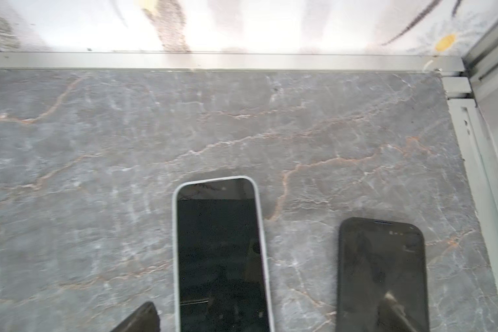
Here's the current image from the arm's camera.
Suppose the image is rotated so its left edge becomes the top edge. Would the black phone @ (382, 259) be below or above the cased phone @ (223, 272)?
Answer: Below.
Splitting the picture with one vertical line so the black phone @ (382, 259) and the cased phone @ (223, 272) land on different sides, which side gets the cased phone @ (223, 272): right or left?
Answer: Left.
